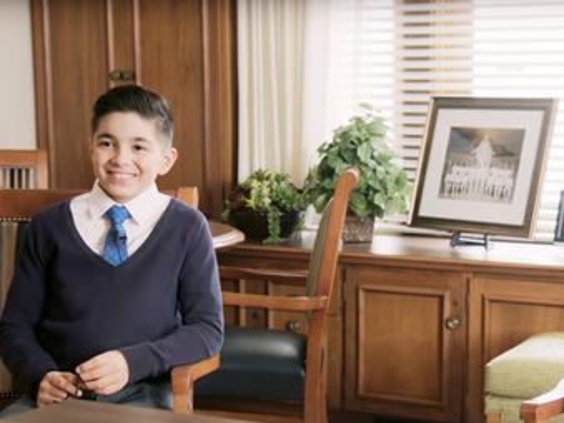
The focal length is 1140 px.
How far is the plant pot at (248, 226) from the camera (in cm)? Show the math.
Opposite edges: (228, 222), (268, 222)
True size ≈ 14.8 cm
Size in pixels = 268 - 228 = 40 px
Distance from the camera = focal length · true size / size in pixels = 1140 · 14.8 / 40 = 421.8 cm
